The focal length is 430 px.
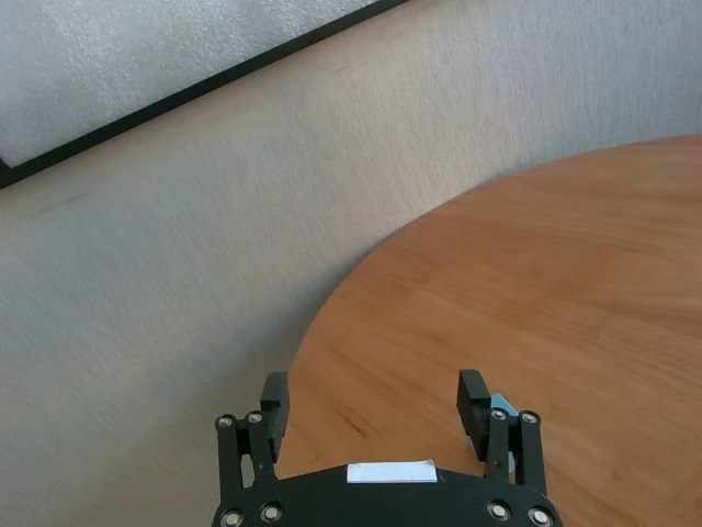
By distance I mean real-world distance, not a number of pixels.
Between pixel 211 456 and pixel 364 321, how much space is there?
1.098 ft

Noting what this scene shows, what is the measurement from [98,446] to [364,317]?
0.379m

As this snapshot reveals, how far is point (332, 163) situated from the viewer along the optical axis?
1.635 feet

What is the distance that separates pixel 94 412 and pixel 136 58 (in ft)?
1.306

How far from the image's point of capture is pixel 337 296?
0.483 meters

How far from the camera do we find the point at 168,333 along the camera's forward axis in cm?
50.6

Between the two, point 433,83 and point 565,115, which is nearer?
point 433,83

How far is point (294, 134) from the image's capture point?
47.1 cm

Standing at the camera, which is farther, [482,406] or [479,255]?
[479,255]

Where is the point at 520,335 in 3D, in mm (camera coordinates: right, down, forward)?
(138, 53, 339)

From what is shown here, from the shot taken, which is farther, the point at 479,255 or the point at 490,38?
the point at 490,38

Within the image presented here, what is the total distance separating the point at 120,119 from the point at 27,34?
86 mm

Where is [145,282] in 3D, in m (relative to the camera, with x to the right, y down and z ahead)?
(-0.222, 0.016, 0.474)

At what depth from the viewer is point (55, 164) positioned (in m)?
0.382

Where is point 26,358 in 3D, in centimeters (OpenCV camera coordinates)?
(-34.3, 9.7, 45.8)

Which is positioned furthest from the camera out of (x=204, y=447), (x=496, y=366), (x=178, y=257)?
(x=204, y=447)

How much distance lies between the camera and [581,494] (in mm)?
231

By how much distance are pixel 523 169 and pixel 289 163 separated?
33.3cm

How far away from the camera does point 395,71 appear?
48.3 centimetres

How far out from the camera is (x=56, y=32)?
352mm

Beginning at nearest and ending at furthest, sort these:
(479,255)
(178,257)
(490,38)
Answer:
(479,255) < (178,257) < (490,38)

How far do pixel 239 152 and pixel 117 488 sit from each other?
46.4 cm

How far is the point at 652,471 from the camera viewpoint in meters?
0.228
